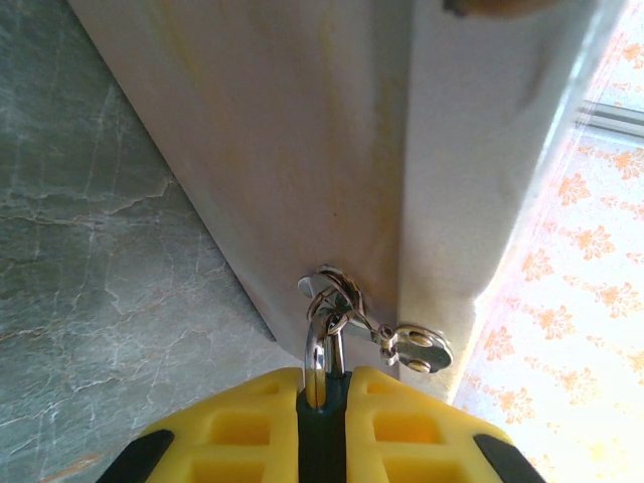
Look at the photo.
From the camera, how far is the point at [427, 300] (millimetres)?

about 68 mm

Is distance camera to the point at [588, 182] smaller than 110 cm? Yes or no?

yes

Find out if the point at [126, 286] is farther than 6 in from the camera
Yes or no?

no

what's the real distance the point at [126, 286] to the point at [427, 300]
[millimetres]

about 87 mm

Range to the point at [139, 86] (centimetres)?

about 8.3 cm

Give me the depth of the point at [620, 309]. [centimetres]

about 58.8 cm

